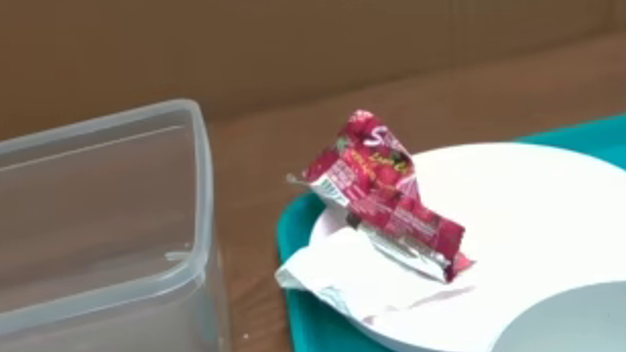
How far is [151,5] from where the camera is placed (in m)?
0.577

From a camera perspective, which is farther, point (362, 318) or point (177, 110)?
point (177, 110)

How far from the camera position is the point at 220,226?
45.5 centimetres

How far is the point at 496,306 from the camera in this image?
317mm

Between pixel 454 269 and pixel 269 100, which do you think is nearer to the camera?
pixel 454 269

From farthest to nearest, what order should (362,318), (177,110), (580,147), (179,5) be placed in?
(179,5)
(580,147)
(177,110)
(362,318)

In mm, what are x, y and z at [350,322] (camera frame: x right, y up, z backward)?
(18, -75, -341)

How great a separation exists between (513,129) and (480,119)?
0.030 m

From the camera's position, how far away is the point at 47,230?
16.62 inches

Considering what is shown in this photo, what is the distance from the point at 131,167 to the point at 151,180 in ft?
0.050

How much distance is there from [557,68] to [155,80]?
35.8 centimetres

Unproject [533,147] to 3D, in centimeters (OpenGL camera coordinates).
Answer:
(13.5, 1.7, -42.1)

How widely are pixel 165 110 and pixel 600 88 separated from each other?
34.7cm

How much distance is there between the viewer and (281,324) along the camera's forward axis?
0.359 meters

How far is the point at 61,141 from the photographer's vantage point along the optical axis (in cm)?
39.5

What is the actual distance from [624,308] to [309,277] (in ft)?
0.435

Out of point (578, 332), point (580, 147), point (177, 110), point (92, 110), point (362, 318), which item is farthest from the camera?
point (92, 110)

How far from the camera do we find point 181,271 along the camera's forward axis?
9.90 inches

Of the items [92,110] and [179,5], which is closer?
[179,5]

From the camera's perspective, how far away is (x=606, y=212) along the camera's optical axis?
1.195 ft

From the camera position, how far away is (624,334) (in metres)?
0.271

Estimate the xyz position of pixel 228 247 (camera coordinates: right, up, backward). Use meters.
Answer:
(-0.057, -0.047, -0.433)
